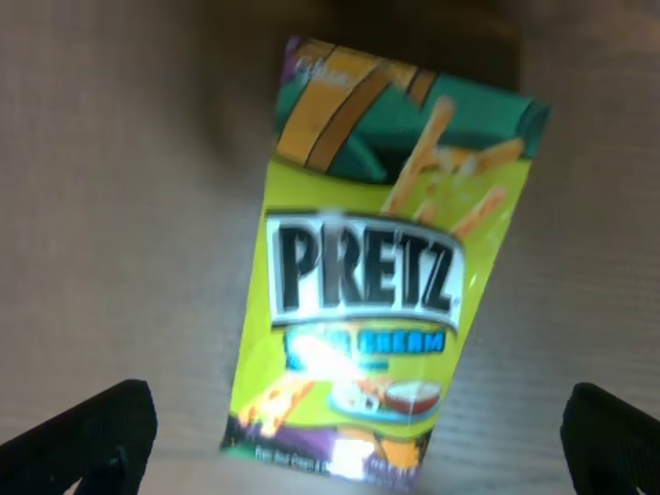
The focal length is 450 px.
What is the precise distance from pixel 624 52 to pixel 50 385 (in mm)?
262

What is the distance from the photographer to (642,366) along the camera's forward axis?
0.180 metres

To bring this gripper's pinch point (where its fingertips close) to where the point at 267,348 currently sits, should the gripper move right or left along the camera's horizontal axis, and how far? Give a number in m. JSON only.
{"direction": "left", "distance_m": 0.025}

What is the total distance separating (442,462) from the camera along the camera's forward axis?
0.202m

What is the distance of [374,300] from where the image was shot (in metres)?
0.144

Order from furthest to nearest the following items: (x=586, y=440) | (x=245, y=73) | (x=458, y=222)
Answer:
(x=245, y=73) → (x=458, y=222) → (x=586, y=440)

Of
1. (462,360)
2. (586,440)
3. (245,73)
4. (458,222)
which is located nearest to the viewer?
(586,440)

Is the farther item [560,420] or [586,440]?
[560,420]

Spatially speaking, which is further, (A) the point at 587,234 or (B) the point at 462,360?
(B) the point at 462,360

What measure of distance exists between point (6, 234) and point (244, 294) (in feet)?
0.312

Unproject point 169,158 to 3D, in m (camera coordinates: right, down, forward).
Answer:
(-0.058, -0.032, 0.167)

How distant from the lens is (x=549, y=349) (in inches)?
7.11

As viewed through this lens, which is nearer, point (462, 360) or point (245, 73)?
point (245, 73)

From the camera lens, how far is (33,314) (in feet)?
0.624

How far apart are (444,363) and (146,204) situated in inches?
4.88

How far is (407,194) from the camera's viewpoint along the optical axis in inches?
5.30

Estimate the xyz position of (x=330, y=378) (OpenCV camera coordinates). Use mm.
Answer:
(0, 45, 153)

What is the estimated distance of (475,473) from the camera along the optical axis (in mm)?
203

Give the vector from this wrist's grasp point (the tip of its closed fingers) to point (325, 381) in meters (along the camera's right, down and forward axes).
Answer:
(-0.006, 0.012, 0.058)

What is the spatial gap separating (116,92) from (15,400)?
0.145m

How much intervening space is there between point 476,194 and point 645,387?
12.9 centimetres

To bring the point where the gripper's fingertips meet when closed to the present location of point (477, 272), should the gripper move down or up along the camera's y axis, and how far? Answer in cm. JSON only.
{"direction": "up", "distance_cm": 2.6}

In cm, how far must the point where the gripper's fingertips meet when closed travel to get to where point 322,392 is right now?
6.3

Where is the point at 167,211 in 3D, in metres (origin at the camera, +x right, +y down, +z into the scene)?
(-0.062, -0.014, 0.173)

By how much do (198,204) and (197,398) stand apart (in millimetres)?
87

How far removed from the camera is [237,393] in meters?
0.160

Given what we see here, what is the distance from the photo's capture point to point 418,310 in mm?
143
